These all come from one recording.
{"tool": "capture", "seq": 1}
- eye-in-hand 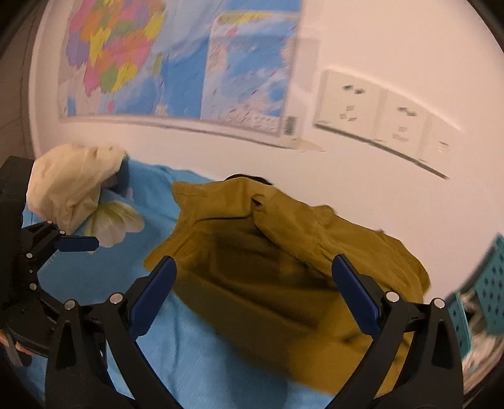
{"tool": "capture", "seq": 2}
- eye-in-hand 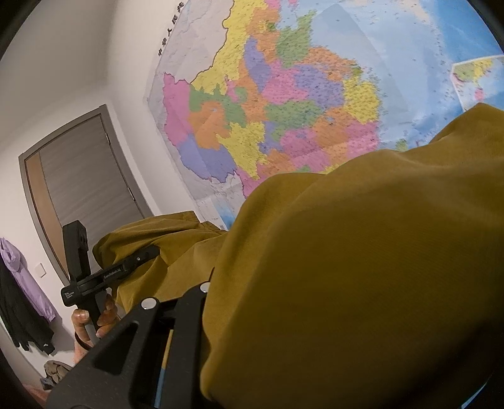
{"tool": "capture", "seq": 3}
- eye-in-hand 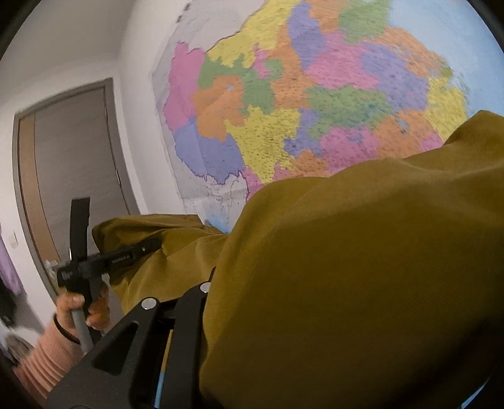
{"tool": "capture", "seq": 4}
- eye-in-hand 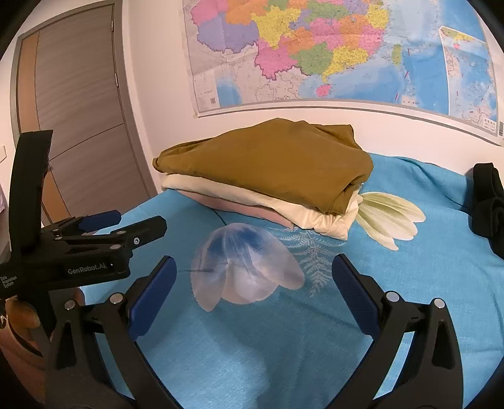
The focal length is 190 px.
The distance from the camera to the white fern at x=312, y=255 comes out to 9 in.
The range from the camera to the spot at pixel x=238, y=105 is 22 in.
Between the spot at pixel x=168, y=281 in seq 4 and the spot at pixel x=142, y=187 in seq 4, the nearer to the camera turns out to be the spot at pixel x=168, y=281 in seq 4.
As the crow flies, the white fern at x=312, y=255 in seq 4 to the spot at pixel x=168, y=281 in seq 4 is 7 in.
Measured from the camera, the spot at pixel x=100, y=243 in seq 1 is 9 in away.
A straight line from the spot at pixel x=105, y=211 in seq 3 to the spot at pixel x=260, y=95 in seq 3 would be 51 in long.
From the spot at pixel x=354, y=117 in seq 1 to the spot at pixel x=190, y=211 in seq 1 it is 10 in.
